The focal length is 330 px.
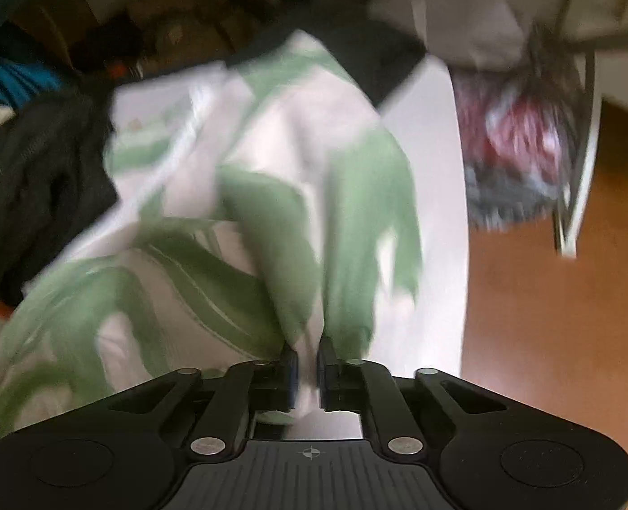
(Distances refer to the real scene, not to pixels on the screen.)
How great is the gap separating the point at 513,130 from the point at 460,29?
0.20m

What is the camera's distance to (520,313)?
2.058 ft

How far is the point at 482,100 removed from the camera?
1.721 feet

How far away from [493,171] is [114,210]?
61.7cm

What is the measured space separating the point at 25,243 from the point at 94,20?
698 millimetres

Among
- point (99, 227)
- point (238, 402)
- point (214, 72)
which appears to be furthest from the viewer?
point (214, 72)

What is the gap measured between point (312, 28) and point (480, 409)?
1.059ft

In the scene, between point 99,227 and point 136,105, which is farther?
point 136,105

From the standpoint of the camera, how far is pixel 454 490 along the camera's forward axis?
0.04 meters

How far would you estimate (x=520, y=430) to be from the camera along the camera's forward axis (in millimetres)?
54

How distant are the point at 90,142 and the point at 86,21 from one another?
641 millimetres

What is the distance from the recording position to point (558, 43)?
50.9 cm

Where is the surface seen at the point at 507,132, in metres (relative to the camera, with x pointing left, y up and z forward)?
(-0.352, 0.226, 0.519)

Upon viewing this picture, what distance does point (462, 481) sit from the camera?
1.71 inches

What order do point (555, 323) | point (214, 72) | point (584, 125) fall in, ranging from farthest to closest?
point (555, 323)
point (584, 125)
point (214, 72)

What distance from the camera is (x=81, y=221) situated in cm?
24.3

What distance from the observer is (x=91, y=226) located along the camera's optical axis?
0.25 metres

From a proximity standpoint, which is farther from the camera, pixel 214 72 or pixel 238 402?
pixel 214 72

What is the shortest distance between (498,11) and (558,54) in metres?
0.27

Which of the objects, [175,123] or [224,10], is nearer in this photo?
[175,123]

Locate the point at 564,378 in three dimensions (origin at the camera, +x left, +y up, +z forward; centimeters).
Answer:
(-55.8, -26.4, 56.2)

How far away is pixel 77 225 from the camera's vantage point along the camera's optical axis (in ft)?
0.80

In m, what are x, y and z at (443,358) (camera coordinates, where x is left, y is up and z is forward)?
(-0.088, -0.069, 0.212)
